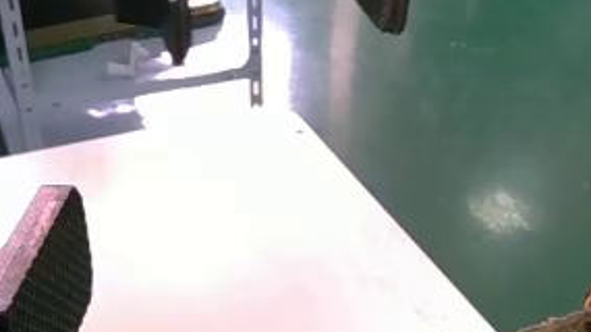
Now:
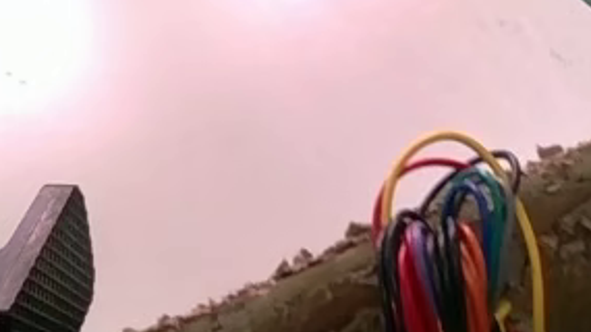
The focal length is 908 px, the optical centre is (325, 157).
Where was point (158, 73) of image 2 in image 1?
[121, 291]
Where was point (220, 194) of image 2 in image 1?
out of view
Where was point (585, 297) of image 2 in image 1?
out of view
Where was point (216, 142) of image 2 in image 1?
out of view
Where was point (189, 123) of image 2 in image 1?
out of view
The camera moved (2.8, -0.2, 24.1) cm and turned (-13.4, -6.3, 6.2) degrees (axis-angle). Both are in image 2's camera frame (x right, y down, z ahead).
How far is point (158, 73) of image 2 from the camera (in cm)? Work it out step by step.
Same point in image 1: (121, 291)
Lens distortion: small
Corrected for the turn = (121, 291) rotated by (13.4, 6.3, -6.2) degrees = (229, 93)
Shift in x = 229 - 158 = 71 px
Pixels from centre = 229 - 325 = -96 px
Depth = (focal length * move right - pixels from centre * move ahead) / shift = (908 * 2.8 - (-96) * 24.1) / 71 = (2542.4 - (-2313.6)) / 71 = 4856 / 71 = 68.4 cm
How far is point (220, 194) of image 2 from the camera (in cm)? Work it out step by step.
Same point in image 1: out of view, so can't triangulate
Depth ~ 59.4 cm
